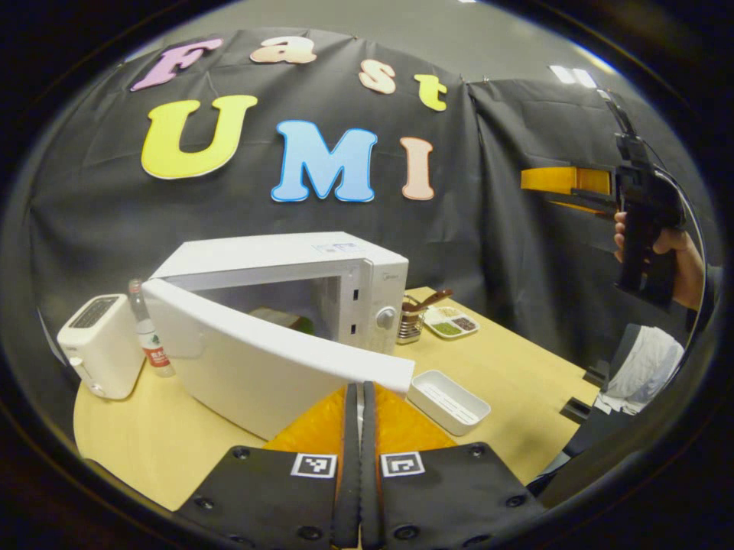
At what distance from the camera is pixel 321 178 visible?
2.407 ft

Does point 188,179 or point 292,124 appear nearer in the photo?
point 188,179

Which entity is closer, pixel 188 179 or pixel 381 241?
pixel 188 179

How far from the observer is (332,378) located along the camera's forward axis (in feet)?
0.484

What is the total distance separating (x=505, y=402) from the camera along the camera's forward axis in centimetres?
39.5

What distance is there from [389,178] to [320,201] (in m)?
0.301

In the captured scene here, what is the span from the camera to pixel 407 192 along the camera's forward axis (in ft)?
3.052

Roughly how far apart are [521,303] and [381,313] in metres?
0.813

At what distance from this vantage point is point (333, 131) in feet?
2.294

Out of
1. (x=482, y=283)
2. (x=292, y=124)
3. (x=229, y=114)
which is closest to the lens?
(x=229, y=114)

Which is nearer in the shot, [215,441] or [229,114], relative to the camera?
[215,441]

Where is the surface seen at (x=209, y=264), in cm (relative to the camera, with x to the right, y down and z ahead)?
(-24.4, -2.0, 32.4)

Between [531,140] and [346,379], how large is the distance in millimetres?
1206

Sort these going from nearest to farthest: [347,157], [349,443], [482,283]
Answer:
1. [349,443]
2. [347,157]
3. [482,283]

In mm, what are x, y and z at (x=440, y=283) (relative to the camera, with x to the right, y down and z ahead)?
(340, 41, 1099)

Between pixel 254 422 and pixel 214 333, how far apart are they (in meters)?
0.172

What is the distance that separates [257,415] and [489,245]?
44.31 inches

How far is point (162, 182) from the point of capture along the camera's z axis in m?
0.452

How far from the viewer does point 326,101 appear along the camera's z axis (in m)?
0.640

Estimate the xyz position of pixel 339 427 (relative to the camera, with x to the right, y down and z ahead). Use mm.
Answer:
(-12, 78, 89)

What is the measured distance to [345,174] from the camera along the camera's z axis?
772mm

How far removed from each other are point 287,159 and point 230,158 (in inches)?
7.17

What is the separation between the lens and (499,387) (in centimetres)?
44.5
